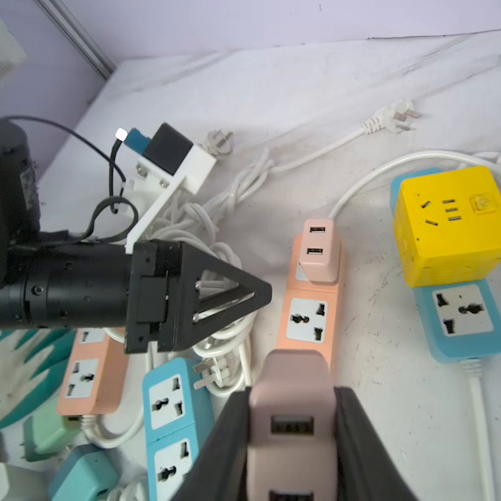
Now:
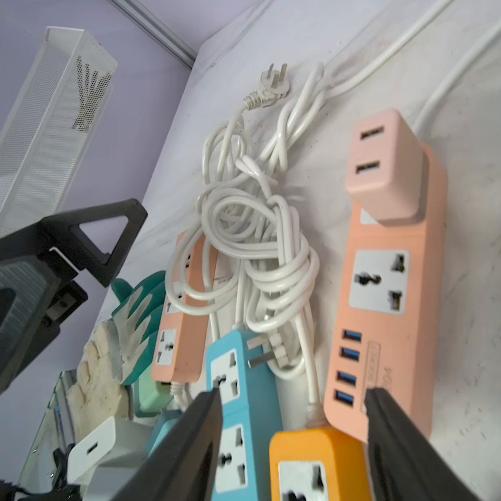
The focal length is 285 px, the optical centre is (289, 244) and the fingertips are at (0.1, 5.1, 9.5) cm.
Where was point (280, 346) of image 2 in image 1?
[225, 368]
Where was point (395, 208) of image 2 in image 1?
[325, 276]
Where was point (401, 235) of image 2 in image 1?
[323, 291]
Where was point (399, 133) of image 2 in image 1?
[333, 233]
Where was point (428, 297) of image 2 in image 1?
[337, 332]
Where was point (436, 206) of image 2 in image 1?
[342, 274]
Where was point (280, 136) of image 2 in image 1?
[231, 196]
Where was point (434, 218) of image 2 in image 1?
[341, 282]
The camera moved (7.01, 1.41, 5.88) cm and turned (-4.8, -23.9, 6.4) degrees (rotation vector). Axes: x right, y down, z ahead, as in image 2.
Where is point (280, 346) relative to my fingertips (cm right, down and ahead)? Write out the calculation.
Same point in image 1: (225, 368)
Lens distortion: small
With the camera's turn undone = (225, 368) rotated by (4.8, 23.9, -6.4) degrees = (358, 340)
Parallax in x = 358 - 280 = 78 px
Pixels from centre = 358 - 289 = 69 px
Depth = (focal length * move right - pixels from centre * move ahead) / parallax = (285 * 7.01 - 69 * 5.88) / 78 = (1997.85 - 405.72) / 78 = 1592.13 / 78 = 20.4 cm
Right of the camera ~ -0.6 cm
Down from the camera ~ 6.8 cm
Offset = (right, down, depth) - fingertips = (-0.6, 6.8, 20.4) - (0.1, 5.1, 9.5) = (-0.7, 1.7, 10.9) cm
Would the fingertips close on that exact spot? no
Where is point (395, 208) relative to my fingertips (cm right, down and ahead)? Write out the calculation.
Same point in image 1: (325, 276)
Lens distortion: small
With the camera's turn undone = (325, 276) rotated by (4.8, 23.9, -6.4) degrees = (463, 243)
Parallax in x = 463 - 395 = 68 px
Pixels from centre = 463 - 289 = 174 px
Depth = (focal length * move right - pixels from centre * move ahead) / parallax = (285 * 7.01 - 174 * 5.88) / 68 = (1997.85 - 1023.12) / 68 = 974.73 / 68 = 14.3 cm
Right of the camera = (x - centre x) * depth / focal length = (395 - 289) * 14.3 / 285 = 5.3 cm
Down from the camera = (y - centre y) * depth / focal length = (208 - 244) * 14.3 / 285 = -1.8 cm
Offset = (right, down, depth) - fingertips = (5.3, -1.8, 14.3) - (0.1, 5.1, 9.5) = (5.2, -6.9, 4.8) cm
Would the fingertips close on that exact spot? no
